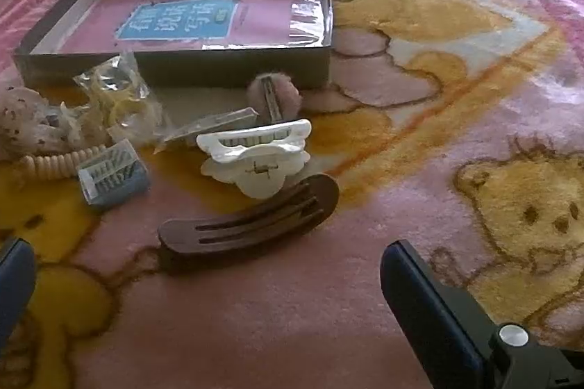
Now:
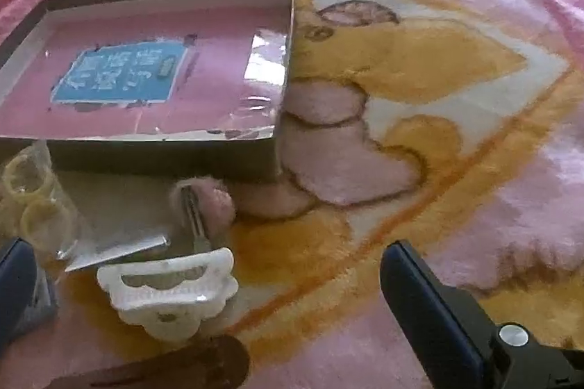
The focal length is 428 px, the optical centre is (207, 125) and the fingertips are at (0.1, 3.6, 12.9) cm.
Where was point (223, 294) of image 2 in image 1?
[303, 156]
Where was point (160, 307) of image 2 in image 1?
[257, 156]
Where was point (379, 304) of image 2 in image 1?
[424, 167]
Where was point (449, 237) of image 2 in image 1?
[468, 127]
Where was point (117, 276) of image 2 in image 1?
[215, 140]
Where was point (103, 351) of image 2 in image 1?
[198, 208]
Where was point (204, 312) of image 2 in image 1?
[289, 168]
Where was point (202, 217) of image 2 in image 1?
[278, 102]
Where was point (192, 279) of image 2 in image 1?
[279, 139]
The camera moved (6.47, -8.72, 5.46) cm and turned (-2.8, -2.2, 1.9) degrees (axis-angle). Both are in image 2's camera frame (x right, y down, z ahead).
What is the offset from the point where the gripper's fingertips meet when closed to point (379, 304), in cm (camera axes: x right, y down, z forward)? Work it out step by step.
Same point in image 1: (424, 167)
Lens distortion: too large to triangulate
Estimated depth ≈ 20.6 cm
Right of the camera ≈ 9.4 cm
Down from the camera ≈ 9.8 cm
From the fingertips = (right, down, depth) − fingertips = (9.4, 9.8, 20.6) − (0.1, 3.6, 12.9) = (9.3, 6.2, 7.7) cm
Would closing now pinch that exact spot? no
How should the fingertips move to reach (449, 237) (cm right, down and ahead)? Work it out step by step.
Same point in image 1: (468, 127)
Lens distortion: too large to triangulate
Estimated depth ≈ 22.3 cm
Right of the camera ≈ 14.7 cm
Down from the camera ≈ 6.8 cm
From the fingertips = (right, down, depth) − fingertips = (14.7, 6.8, 22.3) − (0.1, 3.6, 12.9) = (14.6, 3.2, 9.4) cm
Would closing now pinch that exact spot? no
